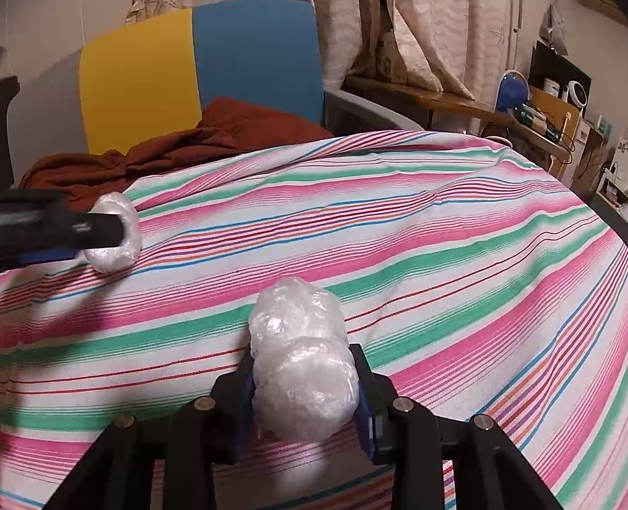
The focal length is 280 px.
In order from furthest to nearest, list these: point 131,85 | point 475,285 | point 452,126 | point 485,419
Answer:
point 452,126, point 131,85, point 475,285, point 485,419

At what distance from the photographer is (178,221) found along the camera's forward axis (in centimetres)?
19.7

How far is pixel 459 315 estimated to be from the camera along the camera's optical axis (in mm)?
139

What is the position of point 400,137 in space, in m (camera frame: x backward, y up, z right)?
(-0.310, 0.149, 0.108)

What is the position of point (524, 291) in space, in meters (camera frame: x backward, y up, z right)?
(-0.151, -0.022, 0.149)

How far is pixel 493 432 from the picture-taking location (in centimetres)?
5.5

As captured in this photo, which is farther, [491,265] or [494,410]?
[491,265]

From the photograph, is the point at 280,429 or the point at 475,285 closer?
the point at 280,429

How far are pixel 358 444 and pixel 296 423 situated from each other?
3.5 cm

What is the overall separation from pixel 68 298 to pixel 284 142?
1.243 ft

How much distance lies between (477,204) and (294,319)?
0.725 ft

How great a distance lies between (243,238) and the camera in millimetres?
185

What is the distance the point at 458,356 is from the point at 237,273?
0.436 feet

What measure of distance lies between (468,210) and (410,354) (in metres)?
0.162

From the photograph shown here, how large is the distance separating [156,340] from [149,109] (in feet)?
2.517

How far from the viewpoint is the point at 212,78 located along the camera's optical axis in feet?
2.042

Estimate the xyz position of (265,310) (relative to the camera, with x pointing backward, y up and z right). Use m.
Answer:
(-0.108, -0.022, -0.019)

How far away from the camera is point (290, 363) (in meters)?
0.086

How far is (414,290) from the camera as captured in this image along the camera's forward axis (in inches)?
5.95

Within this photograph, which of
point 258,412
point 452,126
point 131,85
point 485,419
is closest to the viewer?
point 485,419

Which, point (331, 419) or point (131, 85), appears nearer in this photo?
point (331, 419)

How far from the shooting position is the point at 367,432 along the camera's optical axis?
68 mm

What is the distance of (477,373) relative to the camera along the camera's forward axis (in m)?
0.110
